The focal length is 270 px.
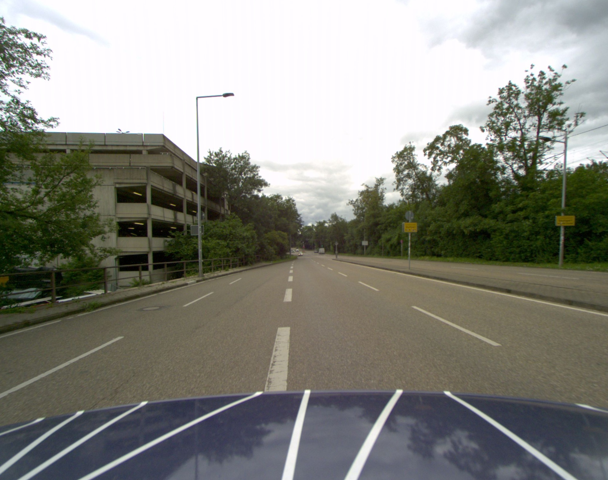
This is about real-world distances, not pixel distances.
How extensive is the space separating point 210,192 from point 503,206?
3253cm

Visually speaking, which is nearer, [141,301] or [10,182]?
[10,182]

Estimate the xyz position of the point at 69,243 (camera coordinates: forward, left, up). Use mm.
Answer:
(8484, 7192, -137)

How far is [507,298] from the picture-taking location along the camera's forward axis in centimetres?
800

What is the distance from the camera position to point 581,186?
17.2 m

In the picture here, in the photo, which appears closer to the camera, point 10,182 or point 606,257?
point 10,182

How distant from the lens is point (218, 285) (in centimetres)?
1451

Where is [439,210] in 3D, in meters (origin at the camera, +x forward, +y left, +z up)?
(31.74, -15.82, 3.40)

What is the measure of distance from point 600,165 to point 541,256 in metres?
27.3

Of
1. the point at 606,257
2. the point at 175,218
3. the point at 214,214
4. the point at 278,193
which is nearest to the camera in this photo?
the point at 606,257

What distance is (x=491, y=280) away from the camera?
11907mm

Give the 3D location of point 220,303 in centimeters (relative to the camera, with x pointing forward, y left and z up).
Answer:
(925, 286, -218)

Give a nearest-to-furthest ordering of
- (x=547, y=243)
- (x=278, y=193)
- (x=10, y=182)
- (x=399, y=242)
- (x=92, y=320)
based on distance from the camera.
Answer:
(x=92, y=320), (x=10, y=182), (x=547, y=243), (x=399, y=242), (x=278, y=193)

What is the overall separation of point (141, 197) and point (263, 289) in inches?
894

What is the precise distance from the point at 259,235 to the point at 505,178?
2788cm

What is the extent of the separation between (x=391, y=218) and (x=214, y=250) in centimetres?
3494

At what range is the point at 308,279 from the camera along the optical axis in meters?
15.5

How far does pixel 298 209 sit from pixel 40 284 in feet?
150

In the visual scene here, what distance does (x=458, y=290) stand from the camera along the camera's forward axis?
9.65m

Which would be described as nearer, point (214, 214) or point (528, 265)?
point (528, 265)

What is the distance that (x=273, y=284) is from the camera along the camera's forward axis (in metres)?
14.0

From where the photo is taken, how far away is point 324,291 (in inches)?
428

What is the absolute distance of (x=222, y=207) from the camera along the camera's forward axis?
45889 mm
